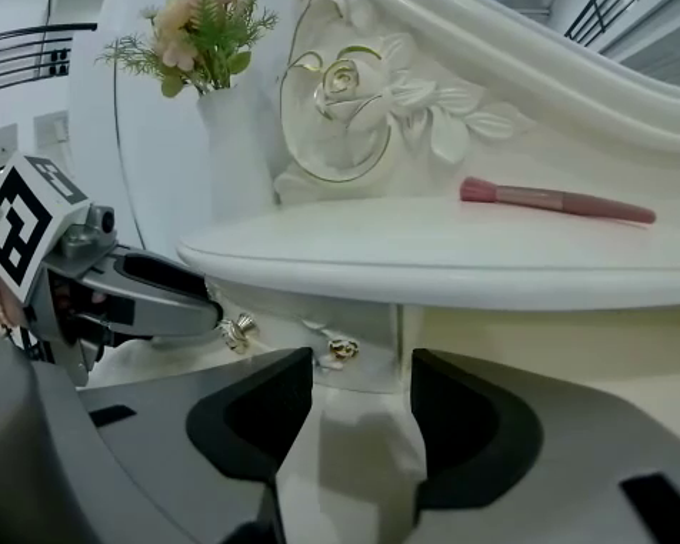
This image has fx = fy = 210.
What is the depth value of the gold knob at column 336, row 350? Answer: 10.5cm or so.
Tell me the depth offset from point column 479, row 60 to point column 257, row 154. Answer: 14.3cm more distance.
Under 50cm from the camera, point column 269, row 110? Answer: Yes.
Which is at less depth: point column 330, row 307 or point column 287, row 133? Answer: Point column 330, row 307, by the look of it.
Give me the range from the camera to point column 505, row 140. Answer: 10.9cm from the camera.
